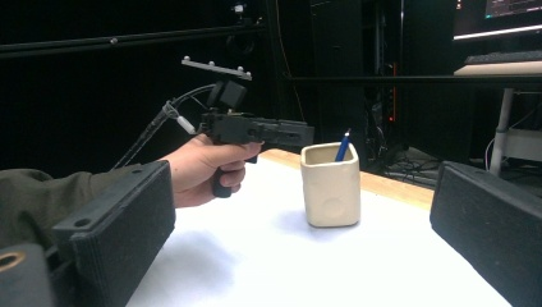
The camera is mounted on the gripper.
The spot at column 316, row 206 and the spot at column 326, row 49: which one is nearer to the camera?

The spot at column 316, row 206 sits closer.

Work out how far the spot at column 325, row 31 is from the camera's viewpoint. Report lengths in m.

It's about 1.51 m away.

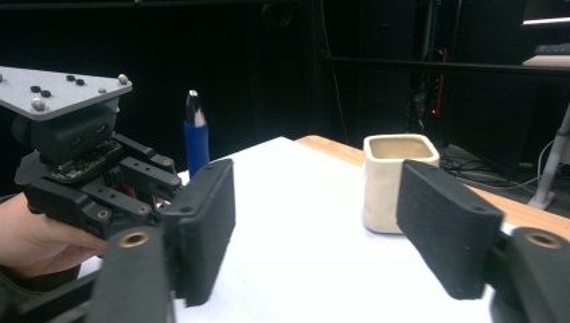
The spot at column 268, row 57 and the spot at column 147, row 248: which one is nearer to the camera?

The spot at column 147, row 248 sits closer.

Work out how far the spot at column 339, row 63 is from the camera's viewpoint. Report lengths in m.

It's about 1.41 m away.

